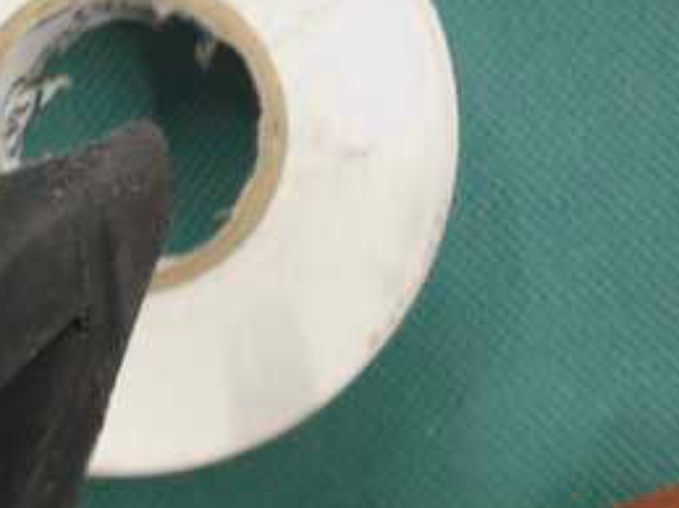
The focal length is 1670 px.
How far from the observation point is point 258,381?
0.620ft

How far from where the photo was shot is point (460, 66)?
0.678ft

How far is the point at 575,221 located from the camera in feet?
0.675

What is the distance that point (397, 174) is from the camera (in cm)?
18.8

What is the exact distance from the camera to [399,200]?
0.617 feet

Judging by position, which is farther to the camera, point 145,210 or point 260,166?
point 260,166

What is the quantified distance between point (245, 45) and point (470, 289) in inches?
1.67

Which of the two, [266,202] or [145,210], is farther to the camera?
[266,202]

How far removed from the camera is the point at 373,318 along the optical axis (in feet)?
0.618

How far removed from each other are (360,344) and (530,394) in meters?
0.028

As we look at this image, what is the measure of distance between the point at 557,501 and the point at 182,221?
2.26 inches

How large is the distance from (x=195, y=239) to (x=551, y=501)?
54 millimetres

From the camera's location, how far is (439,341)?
0.677 feet

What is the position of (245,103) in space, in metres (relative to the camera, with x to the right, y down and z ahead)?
(-0.012, -0.019, 0.207)

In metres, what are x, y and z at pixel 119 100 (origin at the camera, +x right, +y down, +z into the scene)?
(-0.027, -0.019, 0.207)

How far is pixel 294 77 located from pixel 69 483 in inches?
2.51

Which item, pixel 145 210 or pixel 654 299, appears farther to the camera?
pixel 654 299

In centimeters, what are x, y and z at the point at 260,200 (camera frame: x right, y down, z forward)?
(-0.9, -0.6, 18.9)

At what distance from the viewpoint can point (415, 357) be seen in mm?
206

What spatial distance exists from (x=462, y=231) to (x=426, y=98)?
0.080 ft

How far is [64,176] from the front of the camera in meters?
0.145
